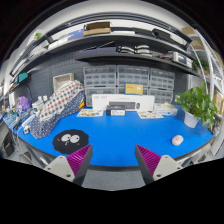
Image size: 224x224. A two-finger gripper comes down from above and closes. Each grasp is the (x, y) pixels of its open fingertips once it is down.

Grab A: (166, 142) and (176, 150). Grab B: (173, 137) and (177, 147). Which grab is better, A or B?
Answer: B

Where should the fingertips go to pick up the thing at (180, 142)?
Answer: [[173, 137], [181, 144]]

